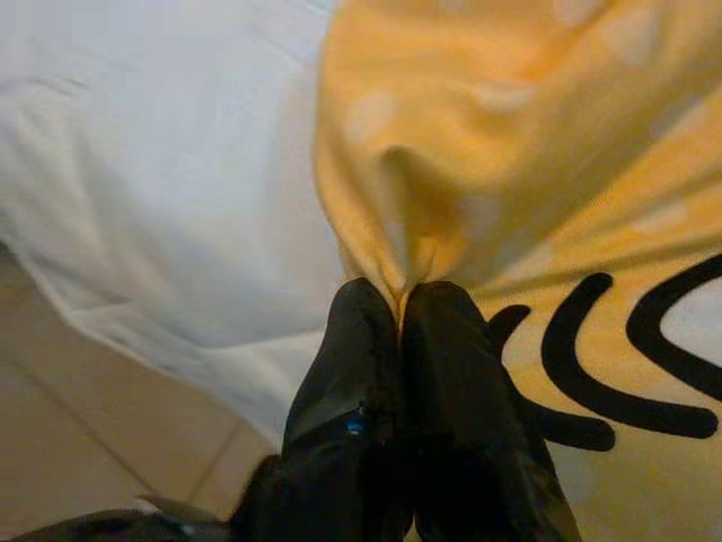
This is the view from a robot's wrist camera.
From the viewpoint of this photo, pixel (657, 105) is 3 inches away.
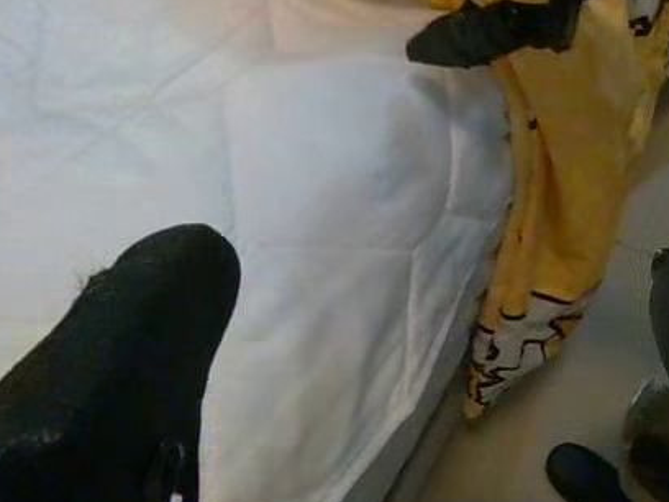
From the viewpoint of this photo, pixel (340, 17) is 14 inches away.
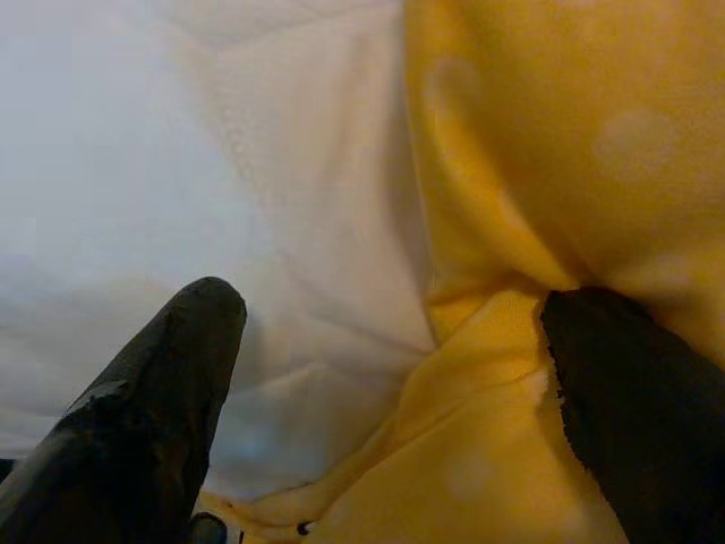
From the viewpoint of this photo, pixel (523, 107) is 3 inches away.
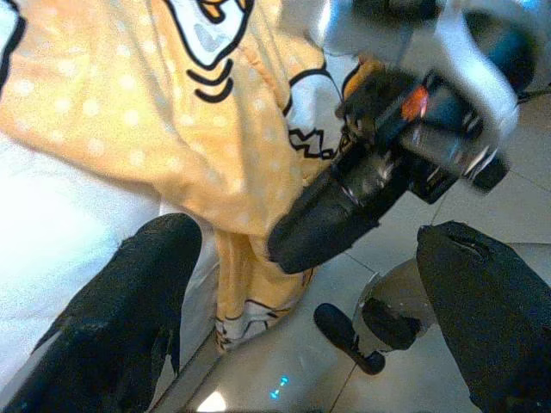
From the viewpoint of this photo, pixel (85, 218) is 10 inches away.
